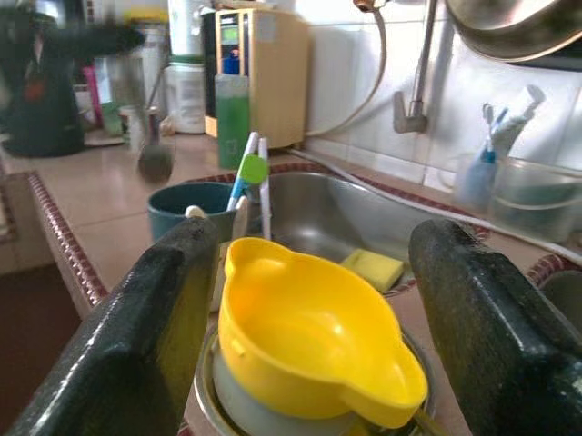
Query: Which sits closer to the camera, pixel column 72, row 282 or pixel column 526, row 67, in this frame?
Result: Pixel column 72, row 282.
Query: Find how much deeper pixel column 257, row 54 is than pixel column 545, row 197 in this image.
Result: 0.269 m.
Query: Give me the depth of pixel column 404, row 358.
Result: 0.205 m.
Query: quick check: pixel column 92, row 113 or pixel column 567, row 228 closer to cam?
Result: Pixel column 567, row 228.
Query: Not the pixel distance, the real one: how far is pixel column 72, row 282 from pixel column 404, row 358?
Result: 0.354 m.
